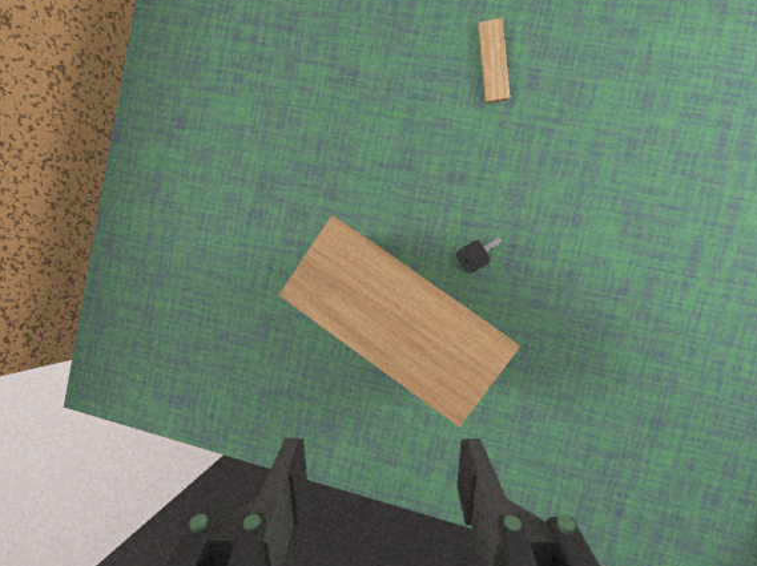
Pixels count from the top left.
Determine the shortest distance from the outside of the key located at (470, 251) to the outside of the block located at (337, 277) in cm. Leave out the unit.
2.9
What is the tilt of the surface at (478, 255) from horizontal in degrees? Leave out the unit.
0
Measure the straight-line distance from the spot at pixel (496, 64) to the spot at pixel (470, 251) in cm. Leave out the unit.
18.3
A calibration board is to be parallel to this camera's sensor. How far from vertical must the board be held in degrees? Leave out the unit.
82
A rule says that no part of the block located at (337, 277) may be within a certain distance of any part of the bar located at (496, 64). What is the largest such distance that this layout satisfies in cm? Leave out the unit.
17.6
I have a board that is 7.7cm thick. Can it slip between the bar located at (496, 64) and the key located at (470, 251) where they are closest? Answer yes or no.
Yes
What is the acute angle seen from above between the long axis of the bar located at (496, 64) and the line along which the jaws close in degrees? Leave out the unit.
84
